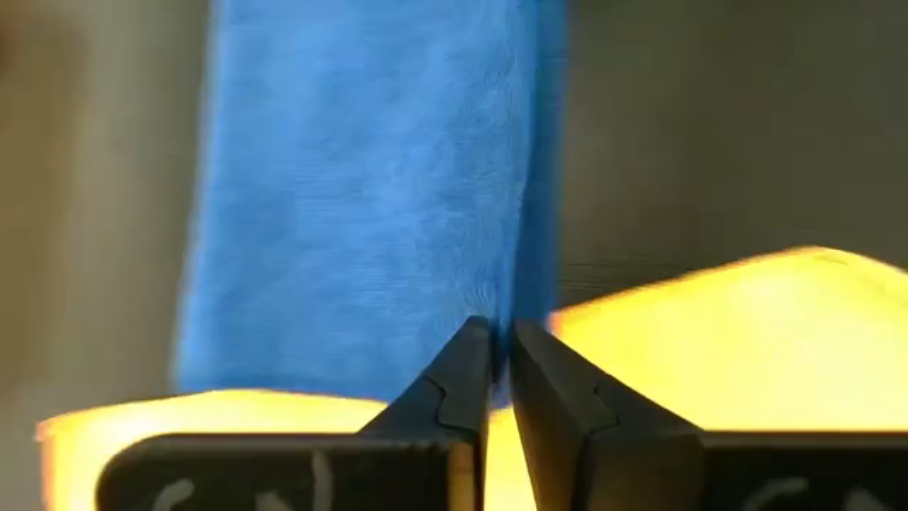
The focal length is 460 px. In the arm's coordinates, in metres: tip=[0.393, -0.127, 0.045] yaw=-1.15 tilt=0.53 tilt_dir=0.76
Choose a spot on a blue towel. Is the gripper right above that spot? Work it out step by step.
Blue towel: pixel (373, 232)
Spot straight below the gripper: (513, 338)
Gap right in the picture ~ -0.050 m
Gap up in the picture ~ 0.038 m
Picture right, in the arm's axes = (cos(yaw), sin(yaw)) = (cos(-1.15), sin(-1.15)) = (0.408, -0.913)
Picture up, in the arm's axes = (-sin(yaw), cos(yaw)) = (0.913, 0.408)
Move = gap right * picture right + gap up * picture up = -0.050 * (0.408, -0.913) + 0.038 * (0.913, 0.408) = (0.014, 0.061) m
Target = tip + move = (0.393, -0.127) + (0.014, 0.061) = (0.407, -0.066) m
Distance to move = sqrt(0.014**2 + 0.061**2) = 0.063 m
Lined up (within 0.02 m)? 0.063 >= 0.02, so no
